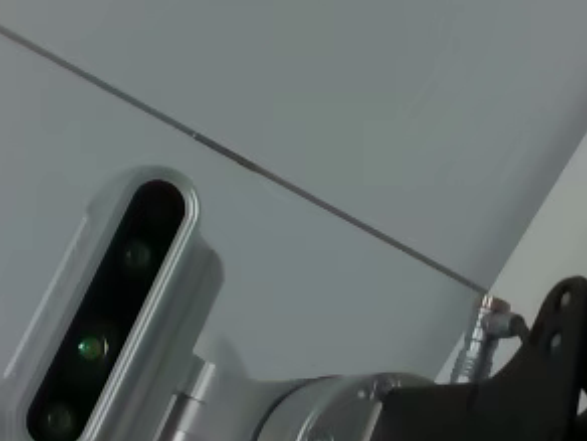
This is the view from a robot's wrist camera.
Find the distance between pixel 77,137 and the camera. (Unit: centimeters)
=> 75.0 cm
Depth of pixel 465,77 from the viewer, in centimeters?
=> 78.9 cm
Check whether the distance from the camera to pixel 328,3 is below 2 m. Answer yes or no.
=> yes
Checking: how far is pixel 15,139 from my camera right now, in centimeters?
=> 74.2 cm
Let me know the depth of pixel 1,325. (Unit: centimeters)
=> 77.2 cm
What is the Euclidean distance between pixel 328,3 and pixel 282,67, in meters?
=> 0.050 m
